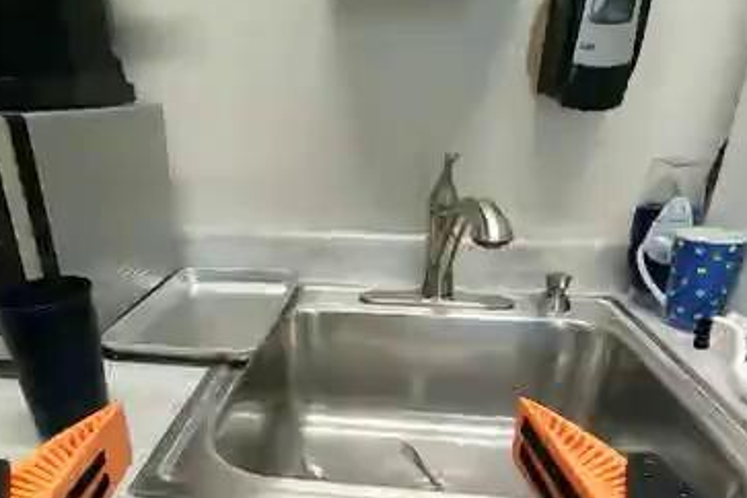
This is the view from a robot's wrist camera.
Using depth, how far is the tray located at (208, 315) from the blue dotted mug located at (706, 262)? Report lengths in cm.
Around 72.1 cm
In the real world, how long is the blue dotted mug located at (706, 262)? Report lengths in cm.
Around 14.0 cm
